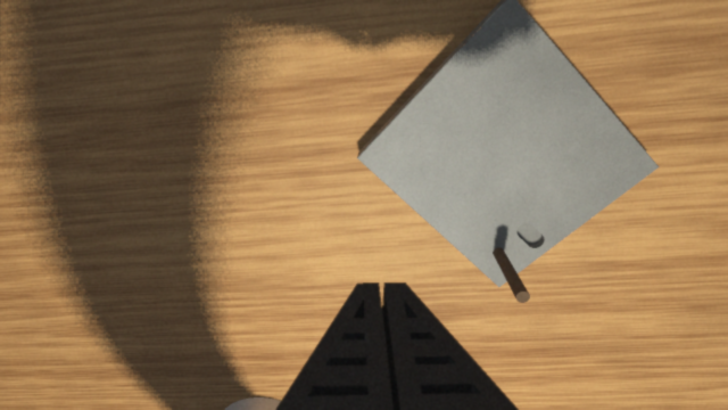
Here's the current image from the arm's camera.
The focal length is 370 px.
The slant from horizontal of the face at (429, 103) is 0°.
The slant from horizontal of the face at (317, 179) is 0°.
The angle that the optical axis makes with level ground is 68°.
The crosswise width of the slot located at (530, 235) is 0.01 metres.
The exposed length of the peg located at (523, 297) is 0.04 metres.
